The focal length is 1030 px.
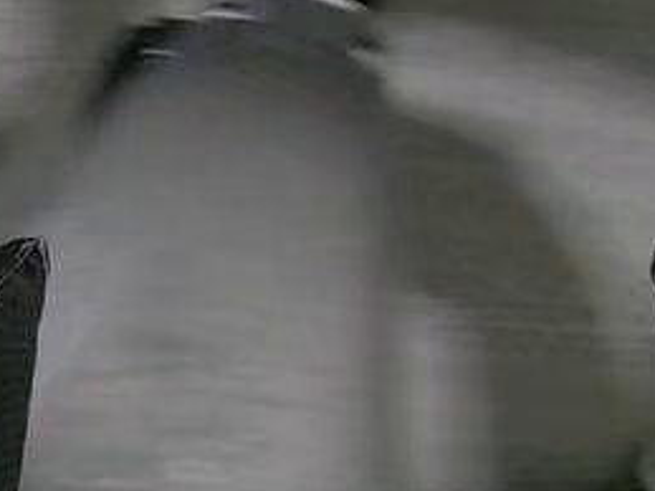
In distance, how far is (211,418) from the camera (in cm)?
14.7

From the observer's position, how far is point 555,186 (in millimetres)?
656

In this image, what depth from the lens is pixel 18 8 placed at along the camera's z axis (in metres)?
0.635

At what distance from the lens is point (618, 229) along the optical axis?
2.181 feet
